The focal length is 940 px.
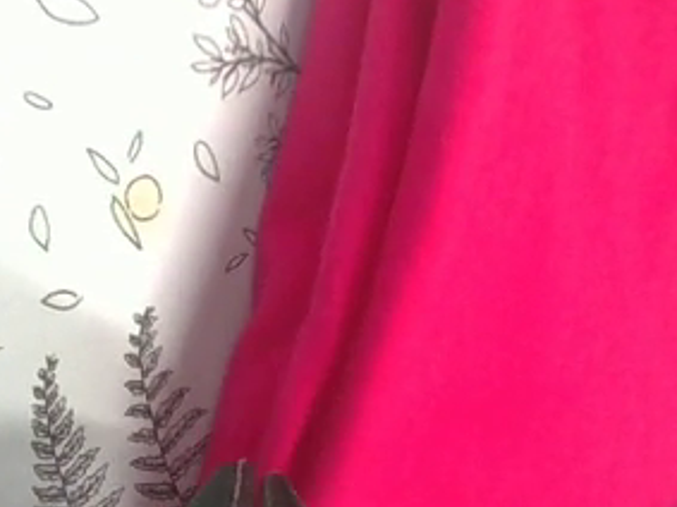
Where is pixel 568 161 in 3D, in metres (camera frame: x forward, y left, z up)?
(0.210, -0.049, 0.019)

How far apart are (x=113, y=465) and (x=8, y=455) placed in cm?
2.1

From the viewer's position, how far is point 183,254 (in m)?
0.161

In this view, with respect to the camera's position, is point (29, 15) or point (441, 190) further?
point (441, 190)

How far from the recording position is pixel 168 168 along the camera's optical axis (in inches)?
6.10

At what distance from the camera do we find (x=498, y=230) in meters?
0.196

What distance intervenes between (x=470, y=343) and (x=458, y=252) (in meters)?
0.024

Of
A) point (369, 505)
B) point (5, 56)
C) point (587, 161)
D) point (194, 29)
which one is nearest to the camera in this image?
point (5, 56)

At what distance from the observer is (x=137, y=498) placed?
16.3 centimetres

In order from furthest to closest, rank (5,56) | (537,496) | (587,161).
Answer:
1. (537,496)
2. (587,161)
3. (5,56)

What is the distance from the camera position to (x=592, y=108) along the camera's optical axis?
0.702 feet

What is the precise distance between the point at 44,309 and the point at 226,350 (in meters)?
0.040

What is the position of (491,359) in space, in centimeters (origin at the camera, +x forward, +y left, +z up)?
(20.7, -3.3, -2.3)

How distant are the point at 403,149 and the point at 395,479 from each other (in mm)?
67

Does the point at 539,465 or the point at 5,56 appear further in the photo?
the point at 539,465

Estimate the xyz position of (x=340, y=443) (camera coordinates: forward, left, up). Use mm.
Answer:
(169, 0, -35)

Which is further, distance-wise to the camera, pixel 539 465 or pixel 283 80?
pixel 539 465

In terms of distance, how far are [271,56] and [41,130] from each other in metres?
0.047

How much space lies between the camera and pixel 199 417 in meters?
0.171

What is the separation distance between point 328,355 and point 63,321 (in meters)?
0.047

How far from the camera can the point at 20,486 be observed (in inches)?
5.65

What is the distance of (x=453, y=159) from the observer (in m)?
0.169

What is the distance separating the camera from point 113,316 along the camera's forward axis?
15.2 centimetres
